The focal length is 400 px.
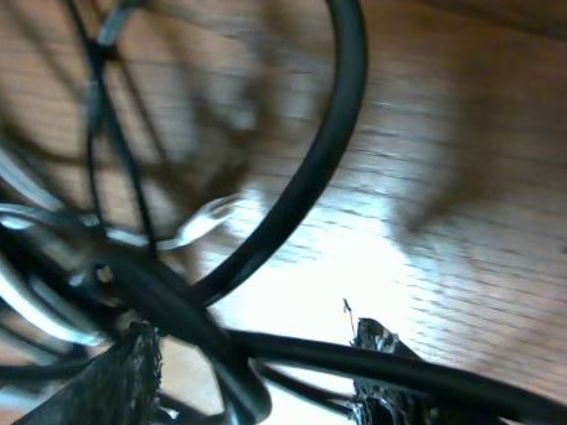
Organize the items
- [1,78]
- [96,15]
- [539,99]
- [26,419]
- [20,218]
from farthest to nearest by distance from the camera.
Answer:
[20,218] > [1,78] > [96,15] > [539,99] > [26,419]

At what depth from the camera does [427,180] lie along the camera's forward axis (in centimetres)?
10.0

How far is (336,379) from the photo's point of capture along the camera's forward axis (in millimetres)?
143

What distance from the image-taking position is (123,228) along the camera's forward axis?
0.467 feet

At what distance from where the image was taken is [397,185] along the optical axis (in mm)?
103

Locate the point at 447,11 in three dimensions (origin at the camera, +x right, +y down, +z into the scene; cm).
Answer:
(3.3, -4.0, 8.3)

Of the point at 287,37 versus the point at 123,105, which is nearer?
the point at 287,37

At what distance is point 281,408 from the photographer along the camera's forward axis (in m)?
0.160

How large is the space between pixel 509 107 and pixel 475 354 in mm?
71

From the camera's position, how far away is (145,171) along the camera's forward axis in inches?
4.99

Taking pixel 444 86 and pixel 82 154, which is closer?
pixel 444 86

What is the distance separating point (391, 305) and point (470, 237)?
0.102 ft

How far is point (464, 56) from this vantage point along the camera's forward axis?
86 mm

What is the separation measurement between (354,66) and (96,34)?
0.239ft

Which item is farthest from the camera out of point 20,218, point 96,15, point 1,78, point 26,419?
point 20,218

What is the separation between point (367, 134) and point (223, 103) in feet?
0.126

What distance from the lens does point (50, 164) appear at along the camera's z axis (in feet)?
0.456

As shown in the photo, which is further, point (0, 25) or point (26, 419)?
point (0, 25)

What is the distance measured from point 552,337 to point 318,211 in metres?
0.068

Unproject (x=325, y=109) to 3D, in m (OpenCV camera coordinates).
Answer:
(0.010, -0.025, 0.100)

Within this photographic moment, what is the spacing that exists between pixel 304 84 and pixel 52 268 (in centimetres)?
11.9

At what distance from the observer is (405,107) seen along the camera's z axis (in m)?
0.094

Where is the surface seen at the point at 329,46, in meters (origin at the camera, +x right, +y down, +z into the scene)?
(0.010, -0.038, 0.092)
